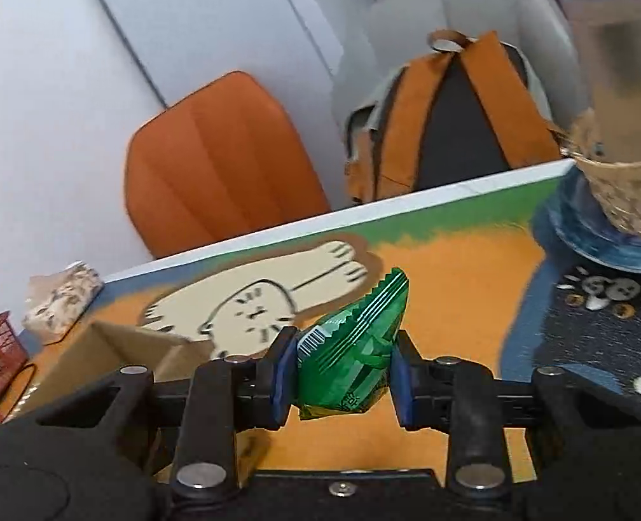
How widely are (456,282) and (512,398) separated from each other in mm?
262

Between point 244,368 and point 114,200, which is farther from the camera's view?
point 114,200

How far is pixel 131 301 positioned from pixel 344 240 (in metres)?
0.34

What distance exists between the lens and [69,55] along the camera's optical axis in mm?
1012

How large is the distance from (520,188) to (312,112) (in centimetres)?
80.4

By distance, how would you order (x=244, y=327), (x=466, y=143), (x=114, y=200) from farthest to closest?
(x=114, y=200) > (x=466, y=143) > (x=244, y=327)

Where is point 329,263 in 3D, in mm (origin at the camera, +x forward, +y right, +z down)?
(461, 9, 2)

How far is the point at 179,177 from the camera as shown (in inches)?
44.94

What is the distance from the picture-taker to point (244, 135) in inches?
42.53

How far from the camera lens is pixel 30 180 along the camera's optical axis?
3.013 ft

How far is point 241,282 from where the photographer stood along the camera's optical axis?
521mm

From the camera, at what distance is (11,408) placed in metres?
0.56

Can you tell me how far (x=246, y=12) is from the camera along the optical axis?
99.7 centimetres

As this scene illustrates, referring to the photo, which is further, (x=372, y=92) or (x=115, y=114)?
(x=115, y=114)

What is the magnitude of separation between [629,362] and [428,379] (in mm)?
188

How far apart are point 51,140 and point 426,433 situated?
1.06 meters

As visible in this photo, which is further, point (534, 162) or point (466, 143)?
point (466, 143)

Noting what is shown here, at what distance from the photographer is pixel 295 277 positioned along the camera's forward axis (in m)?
0.47

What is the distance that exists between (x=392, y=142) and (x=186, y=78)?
28.15 inches

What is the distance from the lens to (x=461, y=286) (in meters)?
0.34

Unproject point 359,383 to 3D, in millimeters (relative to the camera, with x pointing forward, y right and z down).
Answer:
(129, 11, 34)

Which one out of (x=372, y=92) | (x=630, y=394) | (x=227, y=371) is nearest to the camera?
(x=227, y=371)

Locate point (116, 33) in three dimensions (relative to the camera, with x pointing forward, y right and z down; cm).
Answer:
(113.8, -58.2, -62.4)
